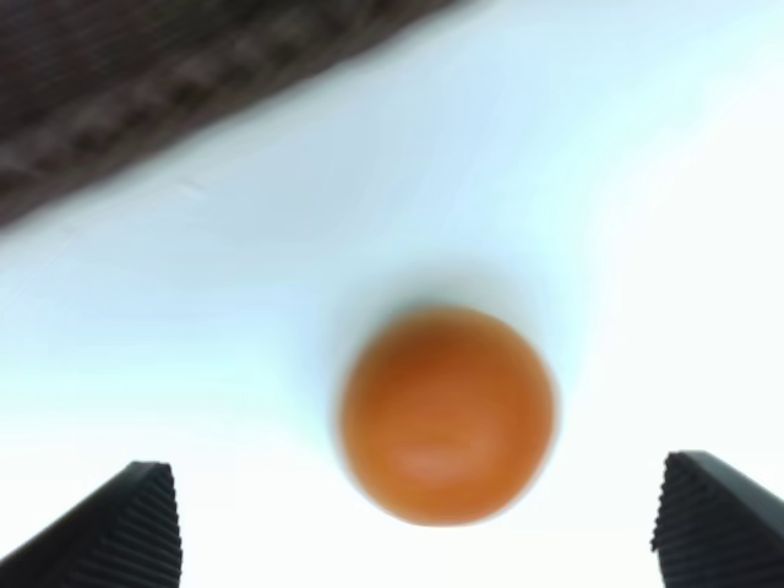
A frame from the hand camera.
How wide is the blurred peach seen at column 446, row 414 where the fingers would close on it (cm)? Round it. Roughly 6 centimeters.
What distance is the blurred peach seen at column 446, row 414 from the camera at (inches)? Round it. Roughly 9 inches.
